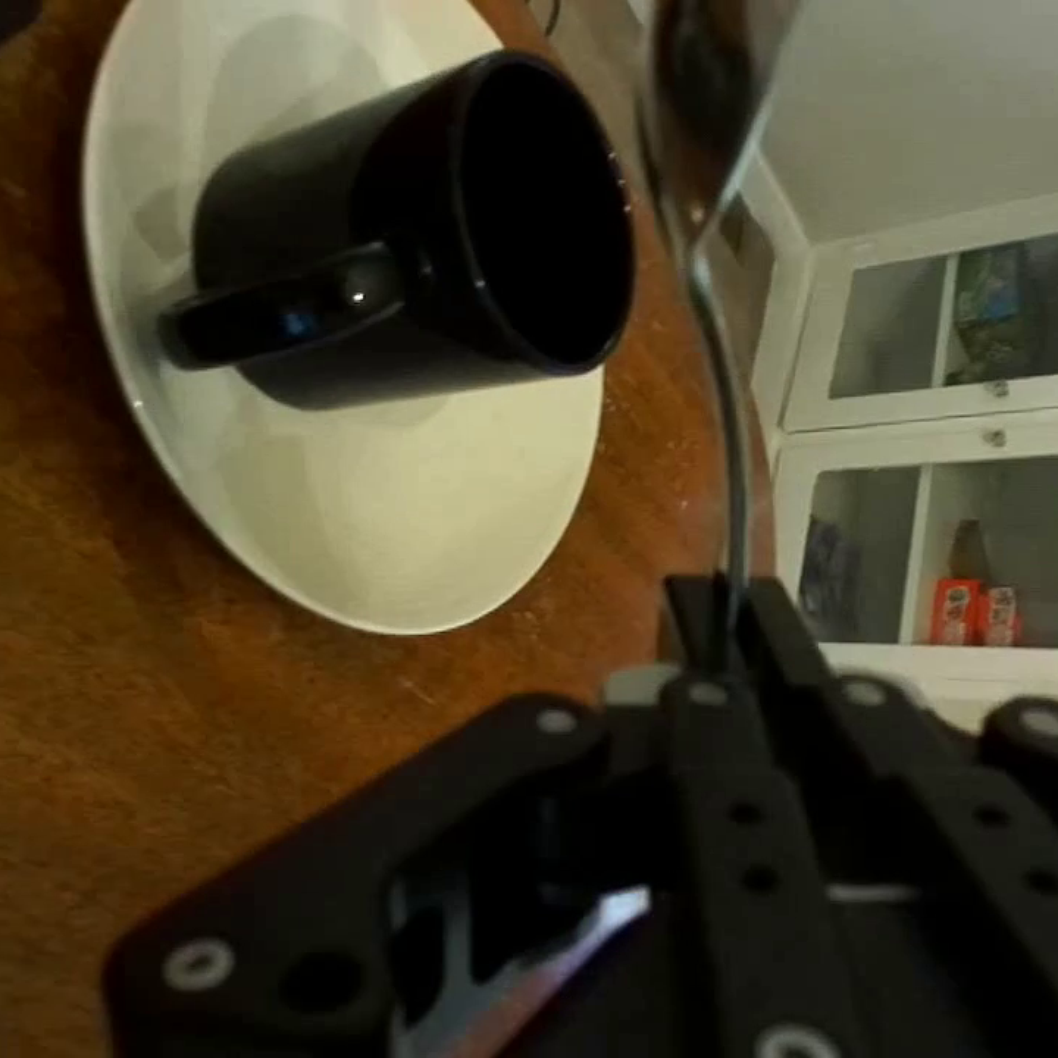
Point to a white plate, then give the depth in centimeters. -> (396,531), 35.4 centimeters
